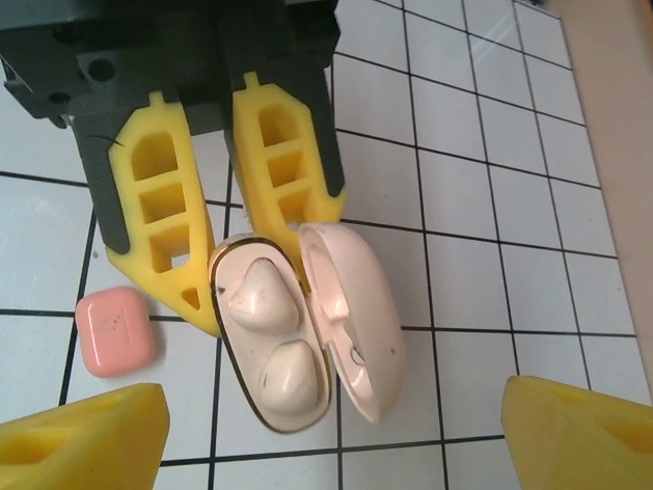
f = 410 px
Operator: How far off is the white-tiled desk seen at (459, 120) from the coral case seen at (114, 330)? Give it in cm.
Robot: approx. 43.0 cm
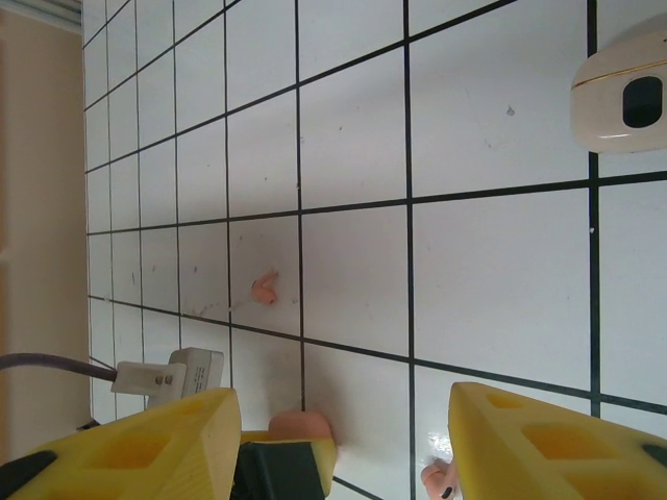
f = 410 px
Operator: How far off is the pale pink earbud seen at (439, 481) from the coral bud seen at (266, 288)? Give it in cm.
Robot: approx. 19.2 cm
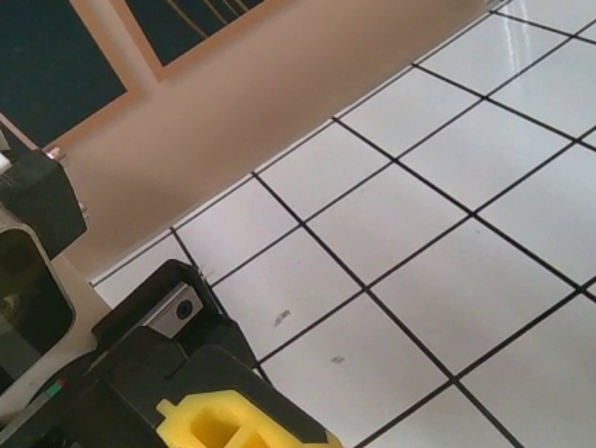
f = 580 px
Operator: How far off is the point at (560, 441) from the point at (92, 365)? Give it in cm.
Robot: approx. 28.1 cm
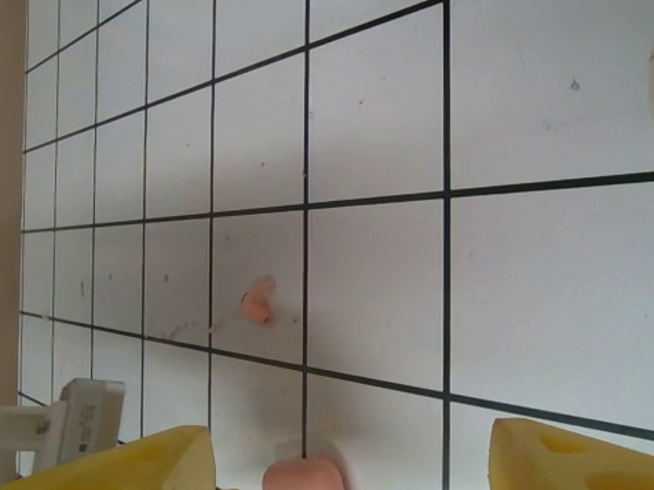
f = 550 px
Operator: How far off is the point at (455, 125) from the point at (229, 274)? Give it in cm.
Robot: approx. 19.7 cm
